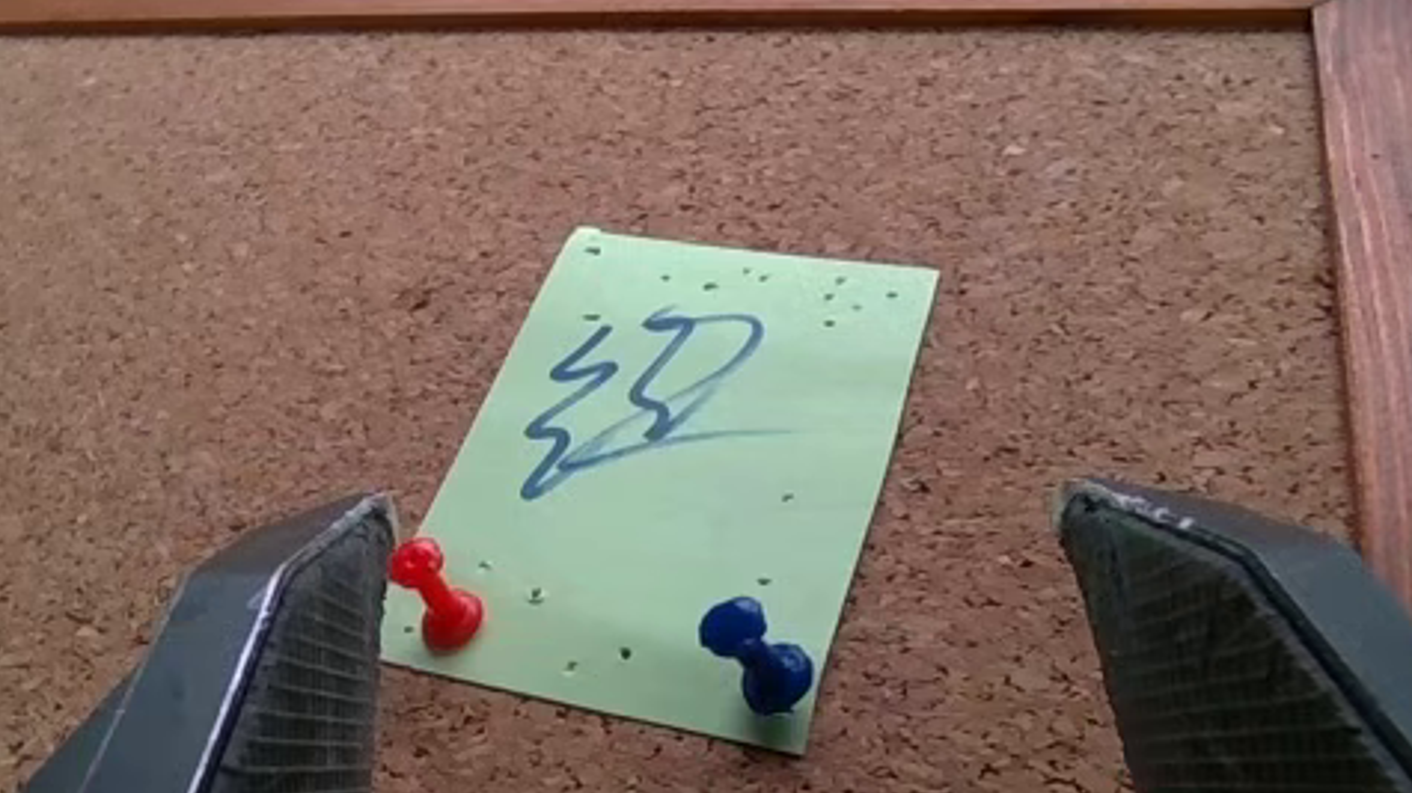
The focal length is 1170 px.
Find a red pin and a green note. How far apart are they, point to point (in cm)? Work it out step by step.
Red pin: at (435, 592), depth ~ 12.9 cm
Green note: at (673, 470), depth ~ 14.4 cm
Difference across the image ~ 3.1 cm
Depth difference = 14.4 - 12.9 = 1.5 cm
Straight-line distance = sqrt(difference across the image**2 + depth difference**2) = sqrt(3.1**2 + 1.5**2) = 3.4 cm
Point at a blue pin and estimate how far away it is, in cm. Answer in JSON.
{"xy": [759, 654], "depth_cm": 11.7}
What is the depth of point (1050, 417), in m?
0.139
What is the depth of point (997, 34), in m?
0.193
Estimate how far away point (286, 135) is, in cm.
21.3
